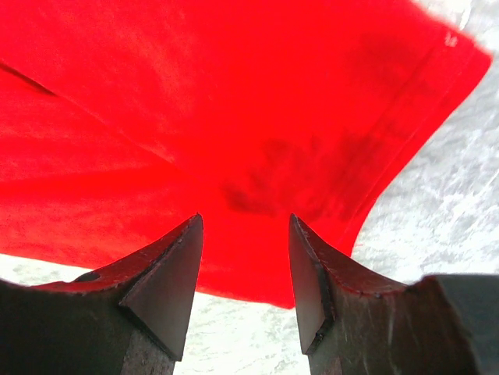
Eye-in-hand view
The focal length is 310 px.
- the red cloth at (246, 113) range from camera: 6 inches
